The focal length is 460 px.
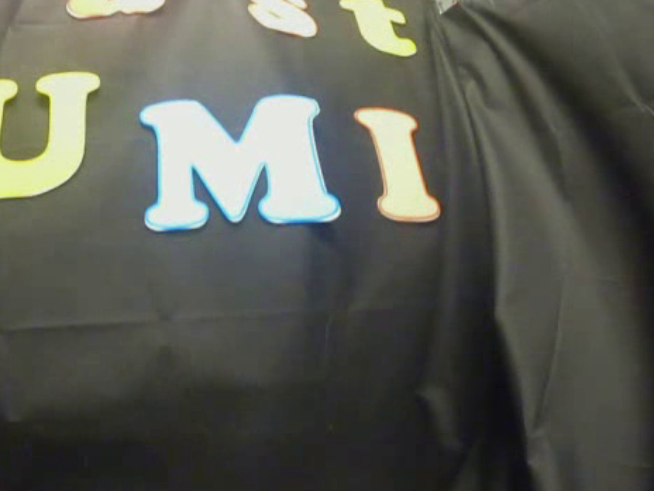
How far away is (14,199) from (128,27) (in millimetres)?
538

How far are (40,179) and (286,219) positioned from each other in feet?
1.536

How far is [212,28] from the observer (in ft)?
3.053

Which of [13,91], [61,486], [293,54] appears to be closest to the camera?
[61,486]

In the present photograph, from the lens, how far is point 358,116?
3.285ft

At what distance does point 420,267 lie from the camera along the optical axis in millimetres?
964

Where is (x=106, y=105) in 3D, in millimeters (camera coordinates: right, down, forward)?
(-405, -344, 819)

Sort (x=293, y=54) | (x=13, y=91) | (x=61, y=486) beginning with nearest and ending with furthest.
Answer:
(x=61, y=486) → (x=13, y=91) → (x=293, y=54)

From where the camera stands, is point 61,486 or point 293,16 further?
point 293,16

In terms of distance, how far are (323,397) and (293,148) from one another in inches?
21.34

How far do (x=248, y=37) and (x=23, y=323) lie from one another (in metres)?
0.843

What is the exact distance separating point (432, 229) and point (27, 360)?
34.03 inches

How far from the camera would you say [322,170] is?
3.015ft

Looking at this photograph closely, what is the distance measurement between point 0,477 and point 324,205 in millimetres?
858

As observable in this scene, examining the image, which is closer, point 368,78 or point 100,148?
point 100,148

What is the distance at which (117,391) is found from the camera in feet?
2.228

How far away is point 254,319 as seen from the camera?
79.0cm

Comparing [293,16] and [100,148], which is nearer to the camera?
[100,148]

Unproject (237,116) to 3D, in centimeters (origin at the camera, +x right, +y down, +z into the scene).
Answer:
(-15.6, -29.7, 88.1)

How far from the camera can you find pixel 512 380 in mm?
804

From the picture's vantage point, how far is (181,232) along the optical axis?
2.587 ft

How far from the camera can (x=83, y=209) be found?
0.747 meters

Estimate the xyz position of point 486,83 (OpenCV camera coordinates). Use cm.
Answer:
(46.8, -50.4, 112.3)
